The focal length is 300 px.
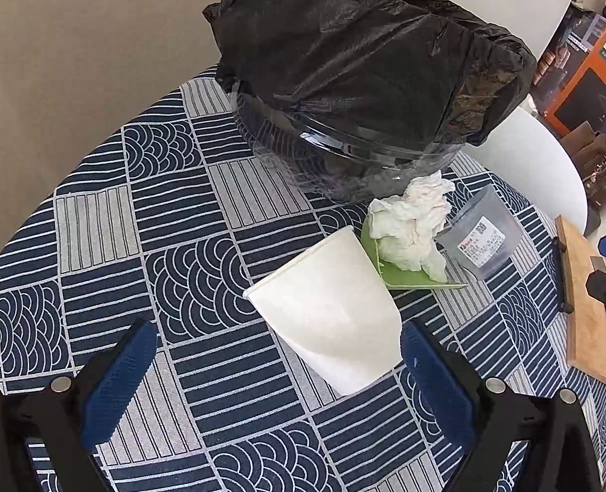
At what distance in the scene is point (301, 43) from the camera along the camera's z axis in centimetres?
13.0

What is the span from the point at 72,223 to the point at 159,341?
130 mm

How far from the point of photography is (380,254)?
23.0 centimetres

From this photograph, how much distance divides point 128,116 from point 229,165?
0.39 meters

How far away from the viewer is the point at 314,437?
0.581ft

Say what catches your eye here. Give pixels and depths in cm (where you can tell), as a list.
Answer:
- curtain (31, 38)
- crumpled white tissue (412, 230): 21.9 cm
- clear plastic cup (479, 240)
- blue patterned tablecloth (189, 230): 22.8 cm
- green plate (405, 280): 22.6 cm
- black bag (366, 78): 13.7 cm

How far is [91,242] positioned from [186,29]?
1.801ft

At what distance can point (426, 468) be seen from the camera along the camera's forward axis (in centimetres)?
17.8

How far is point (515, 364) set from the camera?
23.9cm

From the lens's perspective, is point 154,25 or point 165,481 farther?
point 154,25

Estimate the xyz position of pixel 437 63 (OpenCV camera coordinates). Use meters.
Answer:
(0.073, -0.093, 0.127)

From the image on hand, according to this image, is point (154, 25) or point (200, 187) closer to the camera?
point (200, 187)

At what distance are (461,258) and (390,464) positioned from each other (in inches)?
7.07

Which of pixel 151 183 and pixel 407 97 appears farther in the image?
pixel 151 183

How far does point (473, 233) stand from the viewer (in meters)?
0.23

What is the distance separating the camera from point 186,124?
0.28 meters

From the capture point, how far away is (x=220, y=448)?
159mm

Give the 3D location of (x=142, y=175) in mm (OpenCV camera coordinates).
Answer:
(-144, -63, 241)
